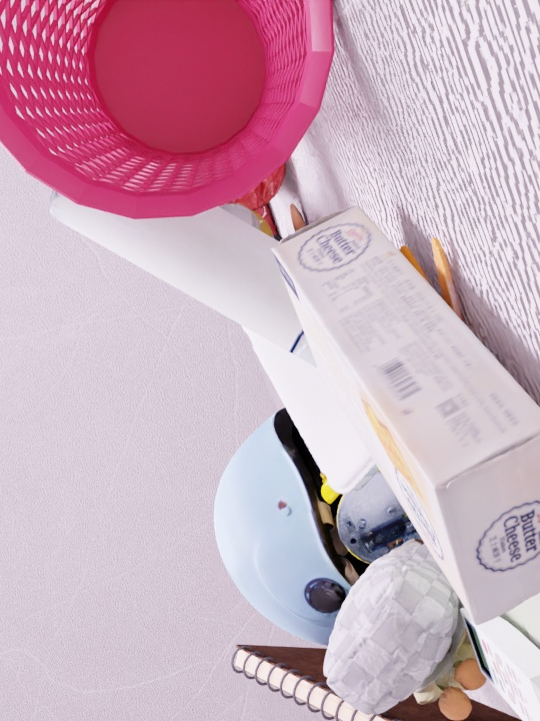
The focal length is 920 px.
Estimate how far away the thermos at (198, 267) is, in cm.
64.7
